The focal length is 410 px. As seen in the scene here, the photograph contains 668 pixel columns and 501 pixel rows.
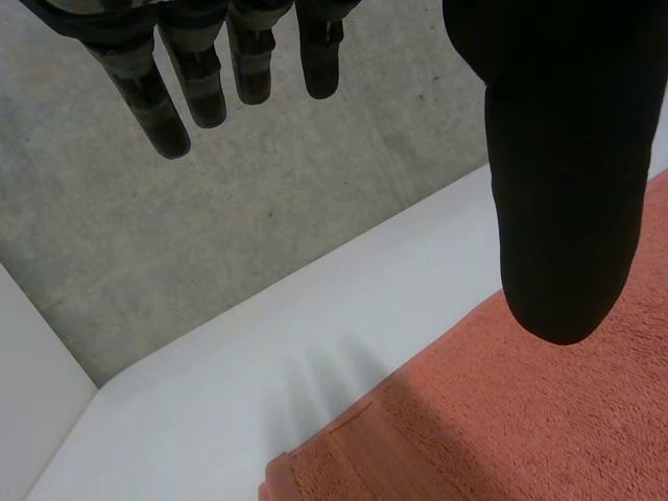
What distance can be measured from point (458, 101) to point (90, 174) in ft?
1.917

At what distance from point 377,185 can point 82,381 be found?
53.3 centimetres

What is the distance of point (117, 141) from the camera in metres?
0.578

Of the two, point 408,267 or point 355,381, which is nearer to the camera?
point 355,381

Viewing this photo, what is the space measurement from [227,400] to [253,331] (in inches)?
5.43

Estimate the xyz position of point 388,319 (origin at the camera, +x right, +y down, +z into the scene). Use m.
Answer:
(0.048, 0.059, 0.366)

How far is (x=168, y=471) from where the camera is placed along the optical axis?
1.016 feet

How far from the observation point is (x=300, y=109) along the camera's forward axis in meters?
0.629

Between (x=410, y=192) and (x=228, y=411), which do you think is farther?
(x=410, y=192)

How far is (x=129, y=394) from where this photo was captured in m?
0.513

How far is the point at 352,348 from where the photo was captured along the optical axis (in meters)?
0.349

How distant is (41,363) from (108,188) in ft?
0.819

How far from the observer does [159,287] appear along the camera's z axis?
625 mm

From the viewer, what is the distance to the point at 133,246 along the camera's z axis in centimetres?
60.7

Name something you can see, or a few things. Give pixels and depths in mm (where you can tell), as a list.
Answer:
- grey concrete wall (261, 198): 638 mm
- white table (313, 334): 413 mm
- orange towel (501, 418)

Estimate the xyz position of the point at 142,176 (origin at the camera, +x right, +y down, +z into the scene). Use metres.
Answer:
(-0.280, -0.112, 0.594)

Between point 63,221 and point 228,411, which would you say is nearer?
point 228,411

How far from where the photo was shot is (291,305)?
1.724ft
